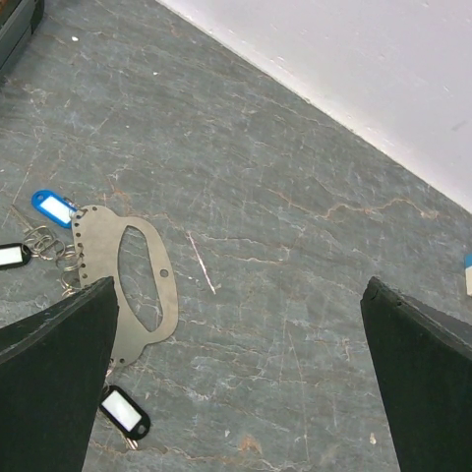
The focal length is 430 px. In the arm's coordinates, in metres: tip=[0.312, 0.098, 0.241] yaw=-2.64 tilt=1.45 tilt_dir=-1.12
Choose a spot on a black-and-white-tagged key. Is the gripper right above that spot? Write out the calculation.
Black-and-white-tagged key: pixel (7, 256)
Where the gripper would land: (134, 401)
Offset right in the picture: about -0.117 m
Offset up in the picture: about 0.104 m
Picture right, in the arm's axes = (cos(yaw), sin(yaw)) = (cos(-2.64), sin(-2.64)) = (-0.877, -0.481)
Picture up, in the arm's axes = (-sin(yaw), cos(yaw)) = (0.481, -0.877)
Move = offset right * picture right + offset up * picture up = -0.117 * (-0.877, -0.481) + 0.104 * (0.481, -0.877) = (0.153, -0.035) m
Target = tip + move = (0.312, 0.098) + (0.153, -0.035) = (0.465, 0.063) m
Distance to move = sqrt(0.153^2 + (-0.035)^2) = 0.157 m
Lined up (within 0.02 m)? 0.157 >= 0.02, so no
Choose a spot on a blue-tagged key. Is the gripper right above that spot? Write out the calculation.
Blue-tagged key: pixel (50, 204)
Where the gripper would land: (134, 401)
Offset right in the picture: about -0.097 m
Offset up in the picture: about 0.162 m
Picture right, in the arm's axes = (cos(yaw), sin(yaw)) = (cos(-2.64), sin(-2.64)) = (-0.877, -0.481)
Picture up, in the arm's axes = (-sin(yaw), cos(yaw)) = (0.481, -0.877)
Move = offset right * picture right + offset up * picture up = -0.097 * (-0.877, -0.481) + 0.162 * (0.481, -0.877) = (0.163, -0.095) m
Target = tip + move = (0.312, 0.098) + (0.163, -0.095) = (0.475, 0.003) m
Distance to move = sqrt(0.163^2 + (-0.095)^2) = 0.189 m
Lined up (within 0.02 m)? 0.189 >= 0.02, so no
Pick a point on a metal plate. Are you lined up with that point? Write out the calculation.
Metal plate: pixel (99, 226)
Where the gripper would land: (134, 401)
Offset right in the picture: about -0.051 m
Offset up in the picture: about 0.148 m
Picture right, in the arm's axes = (cos(yaw), sin(yaw)) = (cos(-2.64), sin(-2.64)) = (-0.877, -0.481)
Picture up, in the arm's axes = (-sin(yaw), cos(yaw)) = (0.481, -0.877)
Move = offset right * picture right + offset up * picture up = -0.051 * (-0.877, -0.481) + 0.148 * (0.481, -0.877) = (0.116, -0.105) m
Target = tip + move = (0.312, 0.098) + (0.116, -0.105) = (0.428, -0.007) m
Distance to move = sqrt(0.116^2 + (-0.105)^2) = 0.156 m
Lined up (within 0.02 m)? 0.156 >= 0.02, so no
